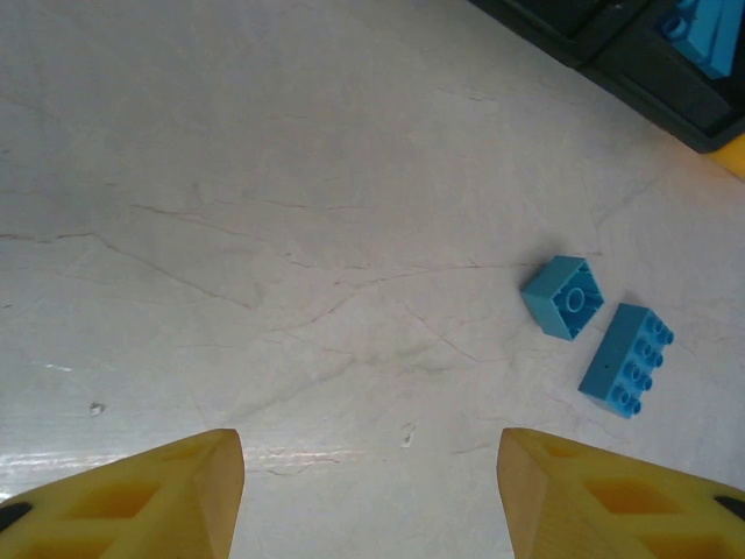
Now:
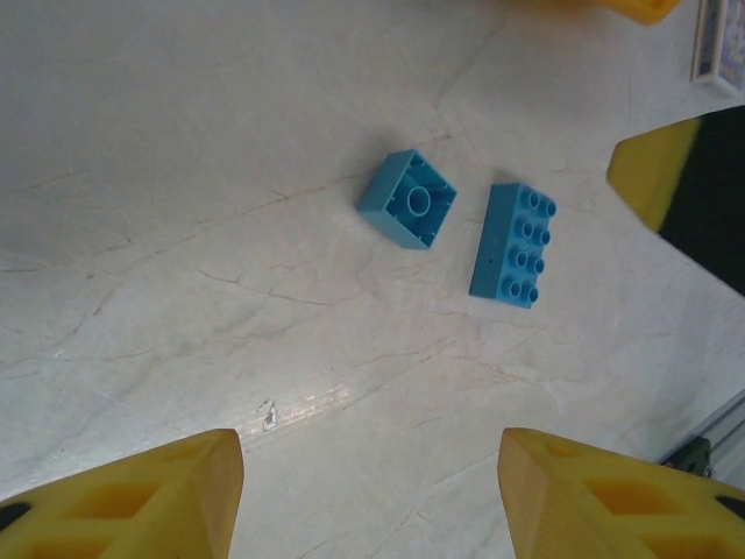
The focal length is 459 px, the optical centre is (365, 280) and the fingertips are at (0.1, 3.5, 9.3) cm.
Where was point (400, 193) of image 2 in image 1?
[564, 289]
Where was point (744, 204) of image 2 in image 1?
out of view
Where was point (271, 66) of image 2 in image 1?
[497, 167]
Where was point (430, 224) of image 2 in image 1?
[578, 321]
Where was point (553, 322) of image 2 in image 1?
[636, 439]
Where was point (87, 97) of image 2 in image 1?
[381, 156]
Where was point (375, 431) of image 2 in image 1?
[475, 482]
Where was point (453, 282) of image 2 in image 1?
[569, 374]
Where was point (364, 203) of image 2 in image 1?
[531, 288]
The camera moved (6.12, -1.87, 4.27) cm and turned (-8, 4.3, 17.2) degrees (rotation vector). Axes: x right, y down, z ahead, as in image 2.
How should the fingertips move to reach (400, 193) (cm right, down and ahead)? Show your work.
Match in image 1: (564, 289)
Lens distortion: small
Corrected for the turn = (564, 289) rotated by (8, -4.3, -17.2) degrees = (512, 173)
Disparity in x = 512 - 400 = 112 px
Pixels from centre = 512 - 365 = 147 px
Depth = (focal length · move right - pixels from centre · move ahead) / disparity = (459 · 6.12 - 147 · 4.27) / 112 = (2809.08 - 627.69) / 112 = 2181.39 / 112 = 19.5 cm
Right of the camera = (x - centre x) · depth / focal length = (400 - 365) · 19.5 / 459 = 1.5 cm
Down from the camera = (y - centre y) · depth / focal length = (193 - 280) · 19.5 / 459 = -3.7 cm
Offset = (right, down, depth) - fingertips = (1.5, -3.7, 19.5) - (0.1, 3.5, 9.3) = (1.4, -7.2, 10.2) cm
Between the fingers? no
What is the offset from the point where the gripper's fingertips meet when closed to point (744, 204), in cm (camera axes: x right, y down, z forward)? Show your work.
Match in image 1: out of view, so can't triangulate
Depth ≈ 12.2 cm
Right of the camera = (x - centre x) · depth / focal length = (744 - 365) · 12.2 / 459 = 10.1 cm
Down from the camera = (y - centre y) · depth / focal length = (204 - 280) · 12.2 / 459 = -2.0 cm
Offset = (right, down, depth) - fingertips = (10.1, -2.0, 12.2) - (0.1, 3.5, 9.3) = (10.0, -5.5, 2.9) cm
Between the fingers? no
